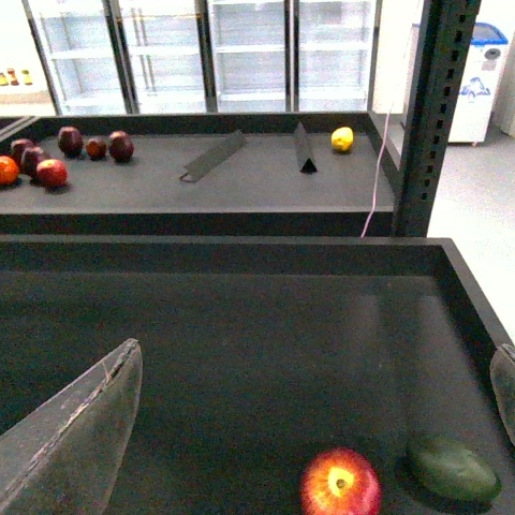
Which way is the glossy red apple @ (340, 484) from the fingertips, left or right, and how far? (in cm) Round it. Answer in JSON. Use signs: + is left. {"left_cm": -5}
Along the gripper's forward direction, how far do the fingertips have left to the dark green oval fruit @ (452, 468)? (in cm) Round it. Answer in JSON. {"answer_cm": 20}
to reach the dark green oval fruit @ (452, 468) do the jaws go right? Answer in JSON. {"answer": true}
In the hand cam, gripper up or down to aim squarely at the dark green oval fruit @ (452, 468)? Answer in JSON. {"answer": "down"}
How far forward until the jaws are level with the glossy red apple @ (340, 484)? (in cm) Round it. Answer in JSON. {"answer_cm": 17}
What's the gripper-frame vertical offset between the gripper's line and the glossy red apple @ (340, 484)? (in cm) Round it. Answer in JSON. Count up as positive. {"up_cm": -32}
